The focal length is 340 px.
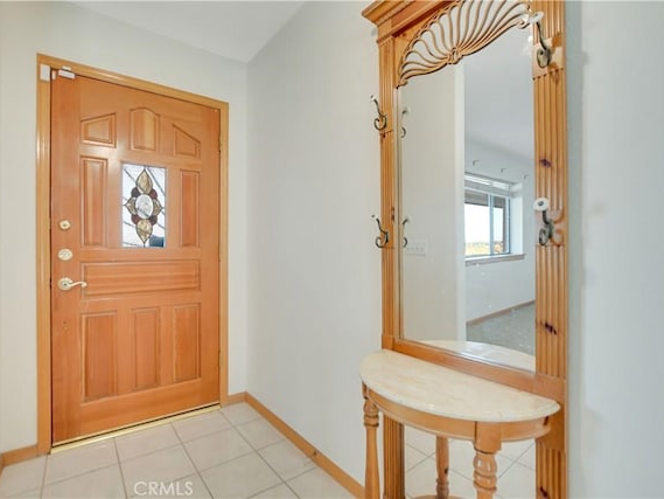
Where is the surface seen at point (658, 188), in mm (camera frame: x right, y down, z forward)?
(760, -141, 813)

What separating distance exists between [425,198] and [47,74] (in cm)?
220

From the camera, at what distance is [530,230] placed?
1037 mm

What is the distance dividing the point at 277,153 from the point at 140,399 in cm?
185

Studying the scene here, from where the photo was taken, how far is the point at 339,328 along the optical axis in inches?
69.1

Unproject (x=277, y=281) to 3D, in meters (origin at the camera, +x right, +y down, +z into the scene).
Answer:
(-0.37, 0.21, 2.27)

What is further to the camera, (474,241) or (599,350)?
(474,241)

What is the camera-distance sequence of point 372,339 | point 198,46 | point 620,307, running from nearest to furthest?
point 620,307, point 372,339, point 198,46

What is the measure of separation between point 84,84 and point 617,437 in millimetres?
2888

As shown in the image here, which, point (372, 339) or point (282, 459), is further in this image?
point (282, 459)

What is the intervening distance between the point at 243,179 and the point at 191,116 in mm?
556

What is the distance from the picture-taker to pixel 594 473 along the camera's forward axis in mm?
906

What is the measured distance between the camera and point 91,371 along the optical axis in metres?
2.05

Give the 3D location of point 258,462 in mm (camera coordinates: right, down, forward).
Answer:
(-409, 1177, 1875)

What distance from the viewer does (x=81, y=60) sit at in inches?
78.8

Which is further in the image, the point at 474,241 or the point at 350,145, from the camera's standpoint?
the point at 350,145

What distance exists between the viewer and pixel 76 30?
199 centimetres

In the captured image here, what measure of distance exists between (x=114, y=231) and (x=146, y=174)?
0.42 m

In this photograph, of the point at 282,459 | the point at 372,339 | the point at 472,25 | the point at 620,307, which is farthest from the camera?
the point at 282,459

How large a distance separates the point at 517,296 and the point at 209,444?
1.92 meters

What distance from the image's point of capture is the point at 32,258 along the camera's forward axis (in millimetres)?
1857

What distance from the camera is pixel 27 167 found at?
1.84 meters

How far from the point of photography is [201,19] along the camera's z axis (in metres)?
2.10
